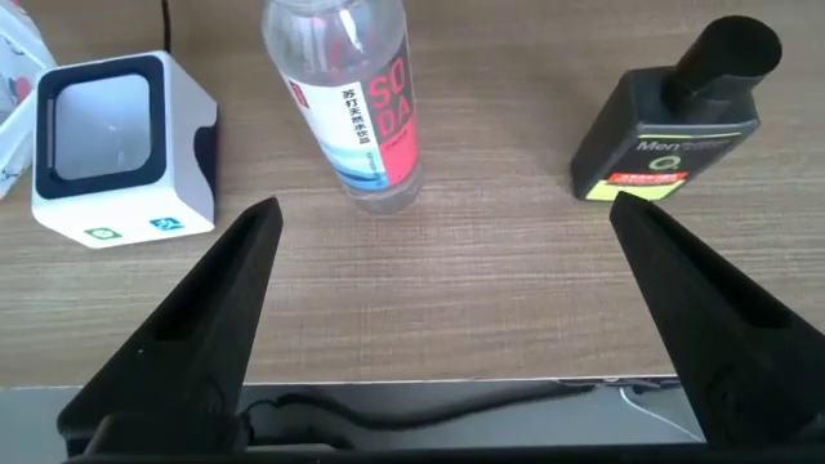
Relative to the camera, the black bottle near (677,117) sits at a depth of 18.9 cm.
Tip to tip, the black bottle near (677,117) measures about 13.6 cm.
